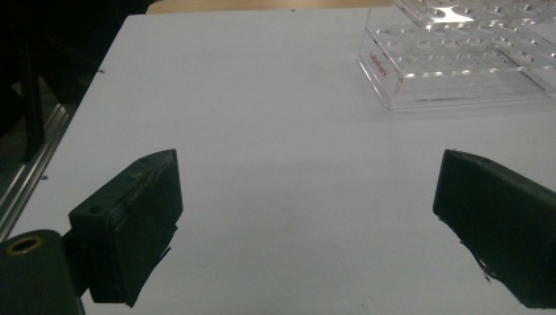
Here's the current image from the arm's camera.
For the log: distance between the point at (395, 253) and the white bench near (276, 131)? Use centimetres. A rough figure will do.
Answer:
approx. 11 cm
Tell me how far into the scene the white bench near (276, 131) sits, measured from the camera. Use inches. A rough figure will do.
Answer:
approx. 8 in
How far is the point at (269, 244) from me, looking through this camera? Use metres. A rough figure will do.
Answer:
approx. 0.16 m
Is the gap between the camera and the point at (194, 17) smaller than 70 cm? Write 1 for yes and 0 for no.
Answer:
1
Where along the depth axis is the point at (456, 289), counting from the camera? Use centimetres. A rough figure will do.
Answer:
approx. 14 cm
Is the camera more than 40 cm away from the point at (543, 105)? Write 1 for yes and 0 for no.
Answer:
0
